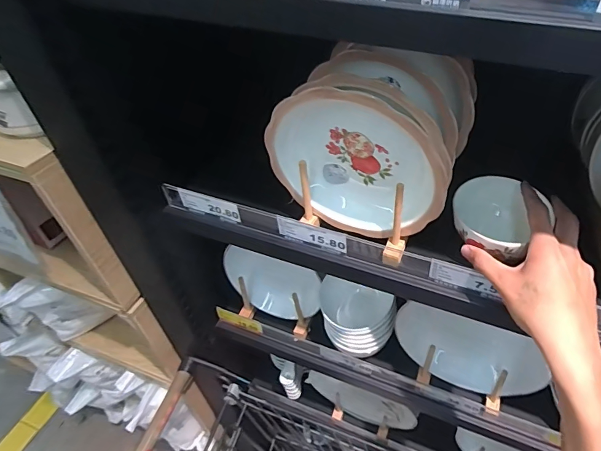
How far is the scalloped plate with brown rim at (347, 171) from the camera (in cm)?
44.5
